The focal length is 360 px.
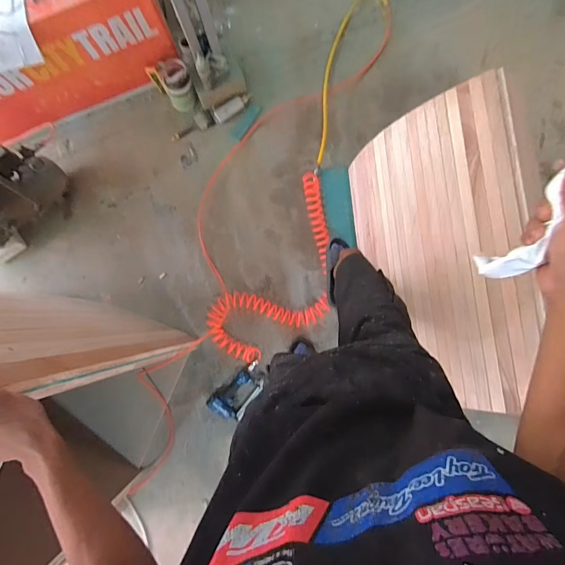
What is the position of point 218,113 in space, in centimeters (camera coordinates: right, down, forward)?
(-27.3, -71.5, 150.7)

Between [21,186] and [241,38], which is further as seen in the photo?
[241,38]

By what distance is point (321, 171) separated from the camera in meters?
1.486

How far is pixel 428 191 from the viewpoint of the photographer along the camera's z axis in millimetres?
1003

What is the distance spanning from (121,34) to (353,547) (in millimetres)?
1609

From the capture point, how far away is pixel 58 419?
128.5 centimetres

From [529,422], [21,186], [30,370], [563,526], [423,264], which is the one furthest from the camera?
[21,186]

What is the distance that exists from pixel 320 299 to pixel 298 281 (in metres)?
0.124

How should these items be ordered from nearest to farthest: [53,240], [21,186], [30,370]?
1. [30,370]
2. [21,186]
3. [53,240]

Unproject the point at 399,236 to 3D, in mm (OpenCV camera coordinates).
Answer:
(360, -143, 1097)

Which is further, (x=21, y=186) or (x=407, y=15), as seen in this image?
(x=407, y=15)

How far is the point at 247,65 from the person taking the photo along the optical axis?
1.513 m

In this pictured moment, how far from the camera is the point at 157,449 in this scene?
1.399 meters

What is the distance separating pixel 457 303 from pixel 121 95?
61.97 inches

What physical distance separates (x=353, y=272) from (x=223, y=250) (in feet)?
2.688

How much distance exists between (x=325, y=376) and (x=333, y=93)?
1.360 meters

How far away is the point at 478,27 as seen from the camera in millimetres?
1511

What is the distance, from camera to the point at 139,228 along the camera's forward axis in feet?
4.924

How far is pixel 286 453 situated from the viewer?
14.55 inches

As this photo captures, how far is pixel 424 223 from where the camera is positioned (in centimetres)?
101.7

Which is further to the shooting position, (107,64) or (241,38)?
(241,38)

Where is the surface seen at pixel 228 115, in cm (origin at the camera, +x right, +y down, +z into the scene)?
(-22.9, -71.5, 151.9)

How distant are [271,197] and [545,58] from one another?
1.293m
